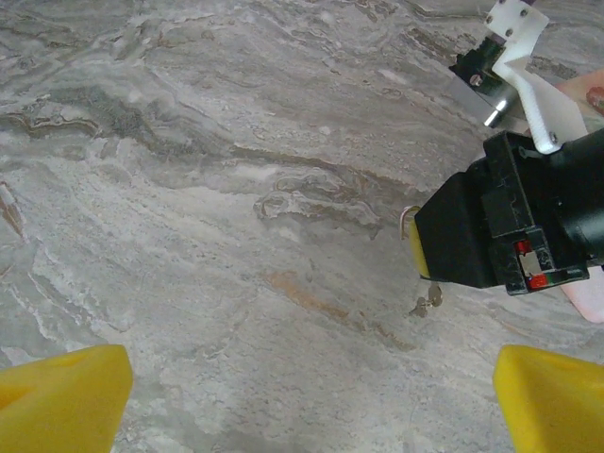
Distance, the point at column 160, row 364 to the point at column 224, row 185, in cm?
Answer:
14.4 centimetres
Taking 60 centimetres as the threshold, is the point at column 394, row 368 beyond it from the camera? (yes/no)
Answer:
No
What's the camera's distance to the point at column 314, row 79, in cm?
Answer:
37.8 centimetres
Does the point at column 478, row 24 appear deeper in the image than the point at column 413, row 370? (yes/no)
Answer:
Yes
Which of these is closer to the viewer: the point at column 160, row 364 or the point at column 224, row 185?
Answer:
The point at column 160, row 364
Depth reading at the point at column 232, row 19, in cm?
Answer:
40.3 centimetres
